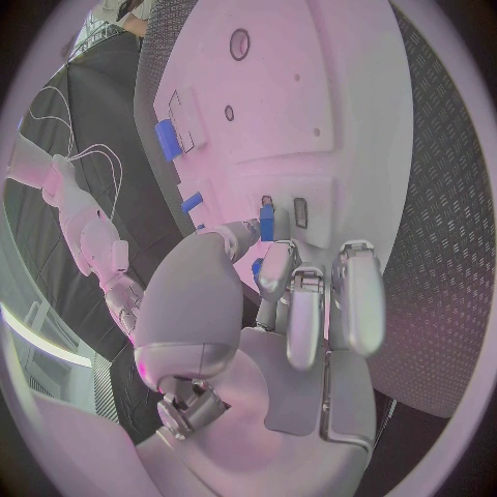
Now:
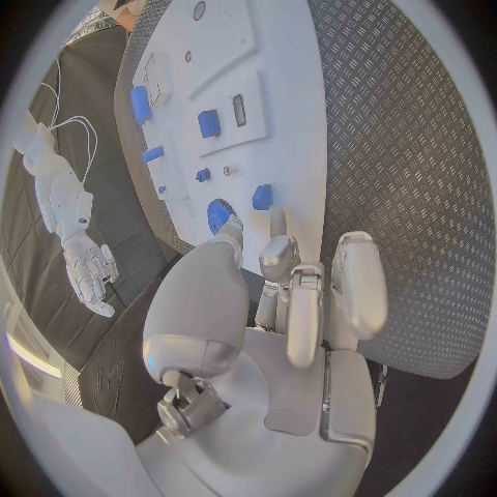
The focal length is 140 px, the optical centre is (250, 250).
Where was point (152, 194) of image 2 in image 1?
[186, 216]
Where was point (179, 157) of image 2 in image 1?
[221, 207]
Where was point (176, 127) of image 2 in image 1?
[216, 181]
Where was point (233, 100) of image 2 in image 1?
[295, 199]
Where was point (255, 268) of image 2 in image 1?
hidden
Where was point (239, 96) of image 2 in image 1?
[304, 199]
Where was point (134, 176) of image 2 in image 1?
[164, 192]
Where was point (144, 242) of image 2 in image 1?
[174, 243]
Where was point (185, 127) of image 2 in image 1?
[229, 187]
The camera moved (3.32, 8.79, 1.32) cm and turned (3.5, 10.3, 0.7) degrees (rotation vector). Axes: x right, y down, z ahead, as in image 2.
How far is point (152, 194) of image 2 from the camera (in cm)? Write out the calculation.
In image 1: (186, 216)
Lens distortion: too large to triangulate
Depth by eye ≈ 39.5 cm
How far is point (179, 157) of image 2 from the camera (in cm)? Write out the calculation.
In image 1: (221, 207)
Lens distortion: too large to triangulate
Depth by eye ≈ 21.0 cm
